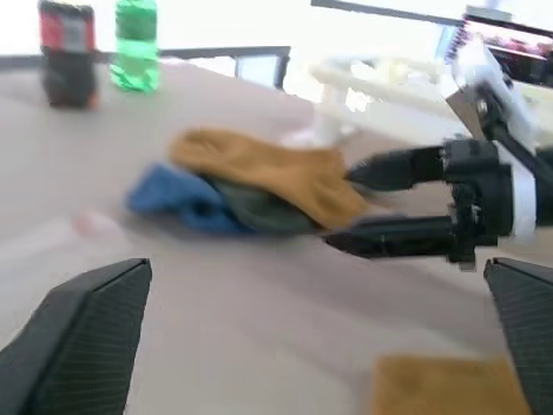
Depth of the spot at (445, 407) from the viewer? (in centimeters) Answer in JSON.
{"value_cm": 20.0}
What is the distance between the camera and the spot at (201, 256)? (in centimeters) Answer in JSON.
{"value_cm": 30.3}
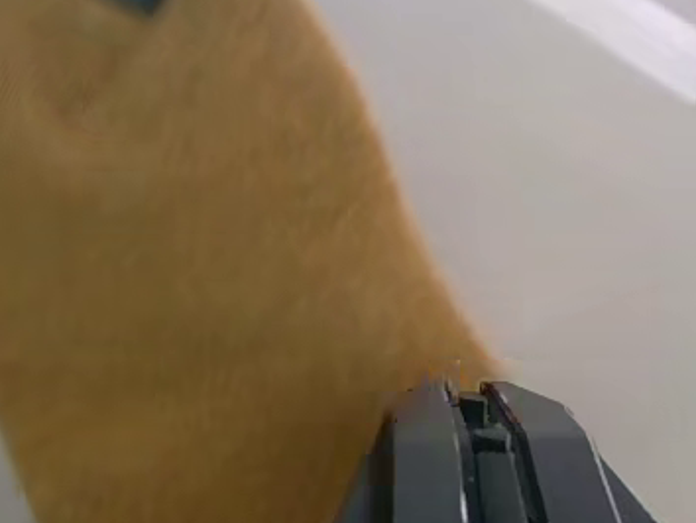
Depth of the spot at (268, 144) from the viewer? (in centimeters) Answer in JSON.
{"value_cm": 11.3}
What is the distance between the camera and the spot at (75, 97)? (in centimeters) Answer in JSON.
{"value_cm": 11.5}
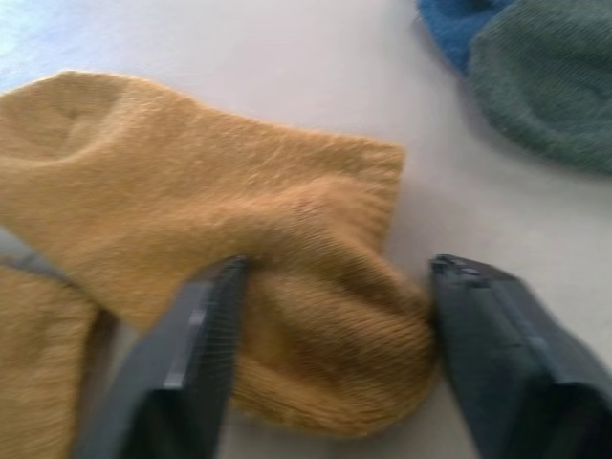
Depth of the spot at (15, 322) from the viewer? (in centimeters) Answer in JSON.
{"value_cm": 9.6}
What is the distance between the camera and the spot at (548, 335)? (in centimeters) Answer in JSON.
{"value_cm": 6.3}
